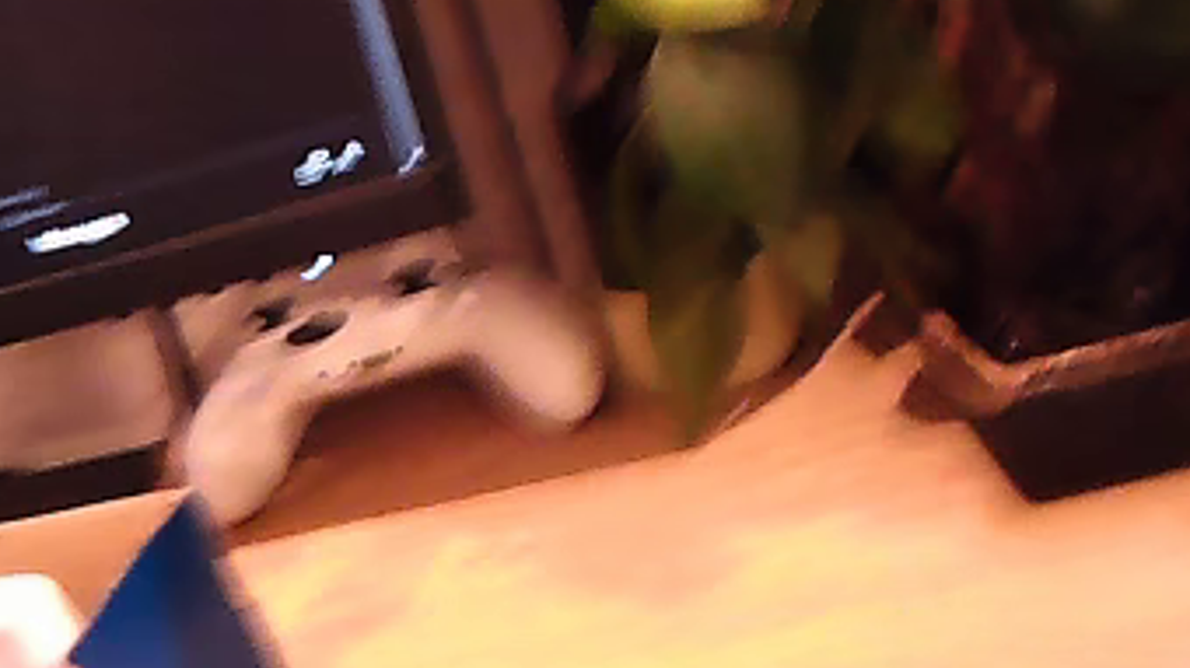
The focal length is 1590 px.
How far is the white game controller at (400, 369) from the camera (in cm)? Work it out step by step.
Actual span ≈ 15.9 cm
Opposite edges: (178, 435), (588, 315)
Span in the image = √((588 - 178)² + (435 - 315)²) = 427 px
Depth = focal length × actual span / span in the image = 1590 × 15.9 / 427 = 59.2 cm
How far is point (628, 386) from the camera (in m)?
0.58
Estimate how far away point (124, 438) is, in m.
0.69
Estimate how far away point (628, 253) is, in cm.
50.8
